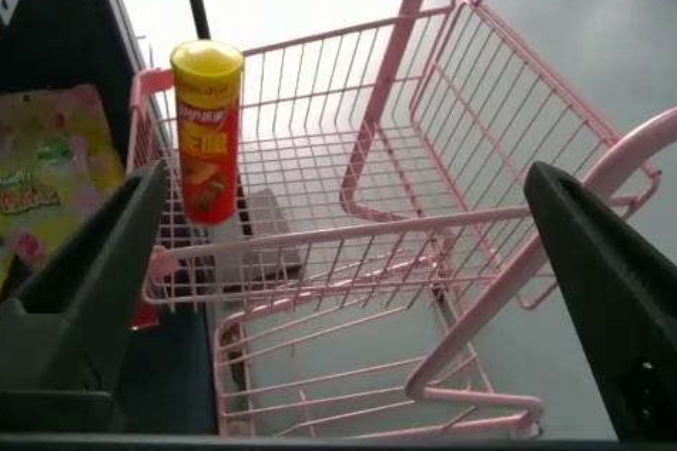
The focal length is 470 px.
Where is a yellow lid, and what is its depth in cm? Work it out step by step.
Position in the image: (207, 57)
Edge pixels: (171, 59), (243, 59)
Span in pixels = 243 - 171 = 72 px
True span ≈ 6.6 cm
Depth = focal length * true span / span in pixels = 470 * 6.6 / 72 = 43.1 cm
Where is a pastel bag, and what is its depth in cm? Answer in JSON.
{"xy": [33, 164], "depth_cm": 54.7}
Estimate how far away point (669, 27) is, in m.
2.240
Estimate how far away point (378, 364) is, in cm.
108.3
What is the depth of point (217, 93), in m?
0.444
